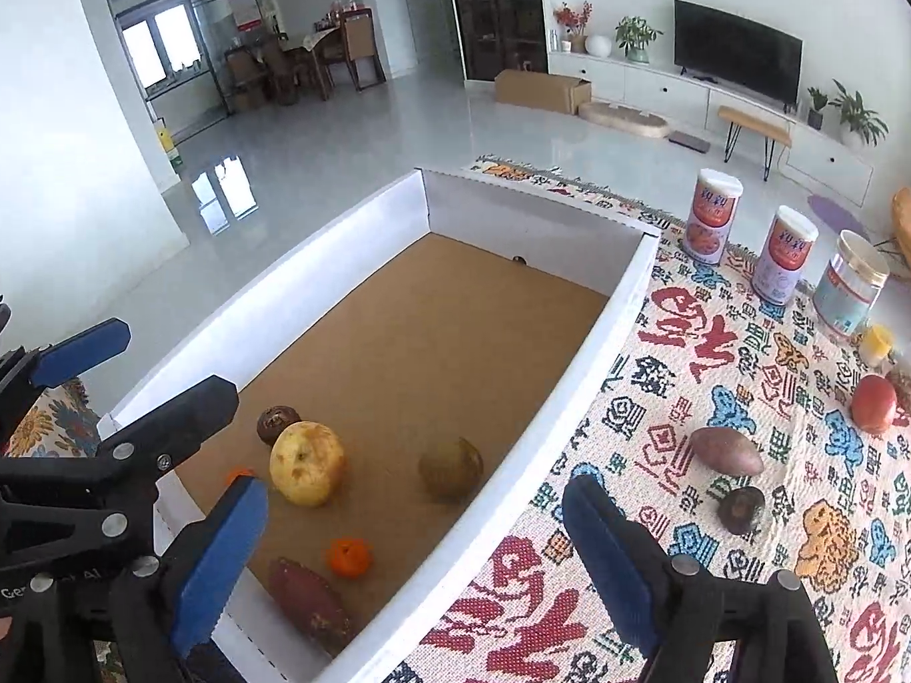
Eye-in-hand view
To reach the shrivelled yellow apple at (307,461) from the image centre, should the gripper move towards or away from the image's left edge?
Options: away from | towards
towards
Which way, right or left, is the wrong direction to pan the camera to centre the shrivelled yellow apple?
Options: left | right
right
